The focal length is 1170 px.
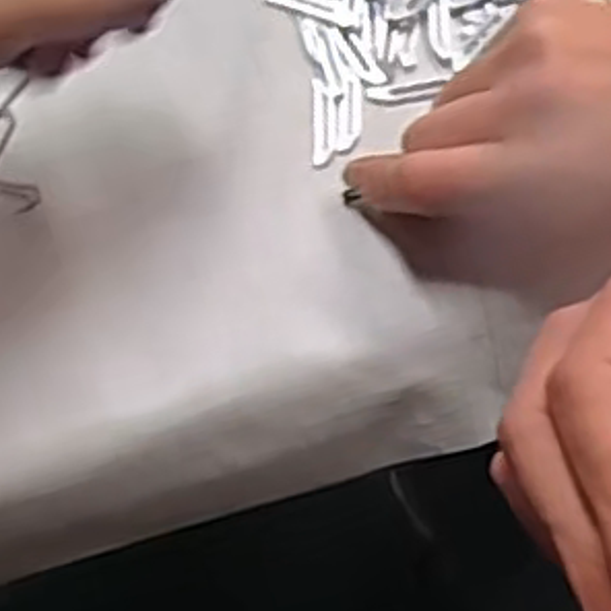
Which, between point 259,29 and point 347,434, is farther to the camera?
point 259,29

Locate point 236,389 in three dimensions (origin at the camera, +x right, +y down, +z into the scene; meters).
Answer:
(-0.022, 0.026, 0.363)

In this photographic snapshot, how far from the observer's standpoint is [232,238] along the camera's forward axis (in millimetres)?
387

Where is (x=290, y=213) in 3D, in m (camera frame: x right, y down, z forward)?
(-0.005, -0.030, 0.390)

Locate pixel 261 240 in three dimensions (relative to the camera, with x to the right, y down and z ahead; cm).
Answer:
(-1.5, -2.1, 38.6)

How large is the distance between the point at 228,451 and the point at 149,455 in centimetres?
2.5

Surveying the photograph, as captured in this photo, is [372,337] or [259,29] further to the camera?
[259,29]

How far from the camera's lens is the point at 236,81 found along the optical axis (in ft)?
1.36

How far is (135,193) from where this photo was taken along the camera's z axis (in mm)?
395

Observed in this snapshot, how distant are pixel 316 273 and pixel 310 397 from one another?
0.136 ft

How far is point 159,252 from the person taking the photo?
1.257 feet

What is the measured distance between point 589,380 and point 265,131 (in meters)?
0.19

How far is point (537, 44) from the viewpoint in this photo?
1.105 ft

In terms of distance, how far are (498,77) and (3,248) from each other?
0.546ft

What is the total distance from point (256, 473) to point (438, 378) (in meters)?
0.07

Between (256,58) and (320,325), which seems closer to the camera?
(320,325)

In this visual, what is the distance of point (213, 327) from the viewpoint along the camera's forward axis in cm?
37.1

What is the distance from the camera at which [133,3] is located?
330mm

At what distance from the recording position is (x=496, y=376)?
0.38 m

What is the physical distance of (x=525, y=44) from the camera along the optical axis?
0.34m

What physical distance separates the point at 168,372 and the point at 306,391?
0.143ft
